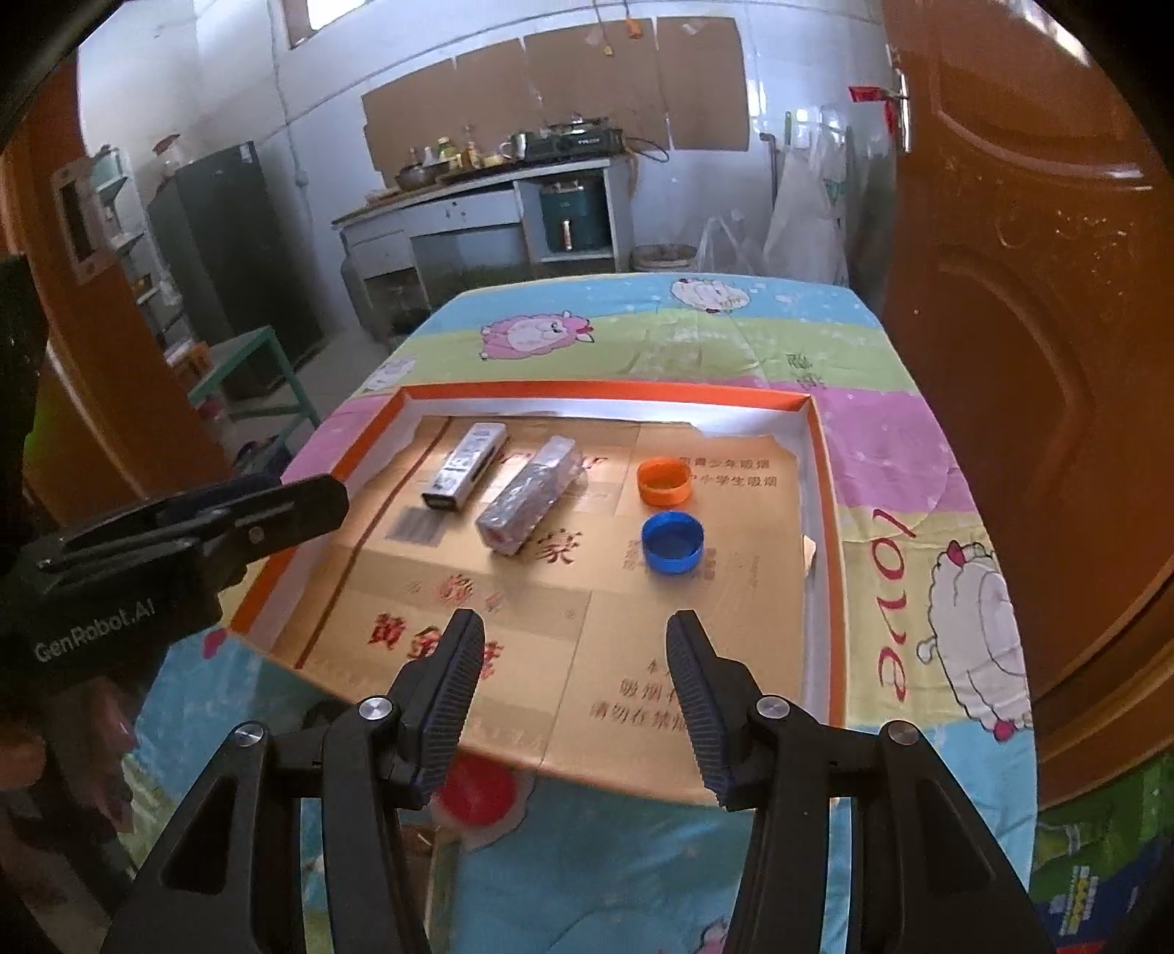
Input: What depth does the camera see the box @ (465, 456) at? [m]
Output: About 0.285m
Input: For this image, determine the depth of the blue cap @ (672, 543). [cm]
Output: About 21.5cm
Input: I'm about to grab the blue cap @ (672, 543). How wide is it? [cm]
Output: About 3.0cm
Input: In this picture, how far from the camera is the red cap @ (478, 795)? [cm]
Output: About 14.8cm
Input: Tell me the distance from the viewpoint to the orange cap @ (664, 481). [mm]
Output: About 252mm
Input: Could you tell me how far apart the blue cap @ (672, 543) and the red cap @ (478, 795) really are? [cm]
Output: About 14.4cm
